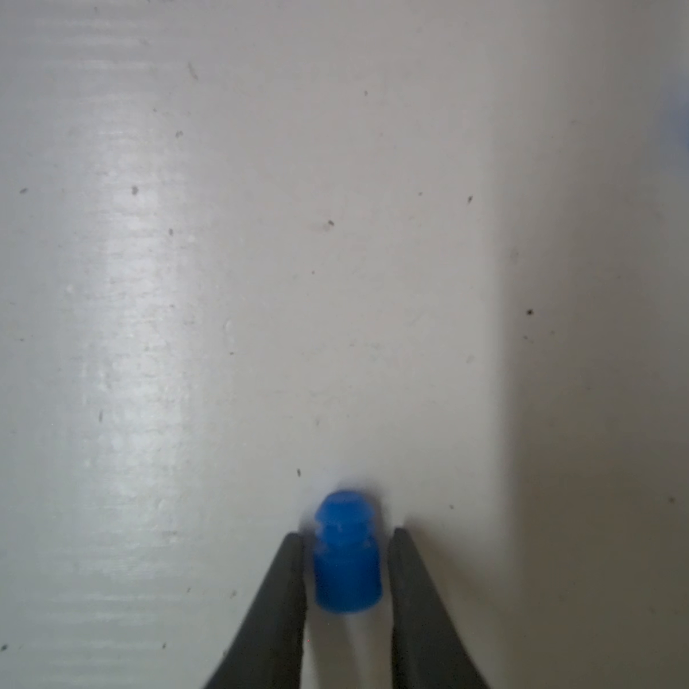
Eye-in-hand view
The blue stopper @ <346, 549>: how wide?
1.5 cm
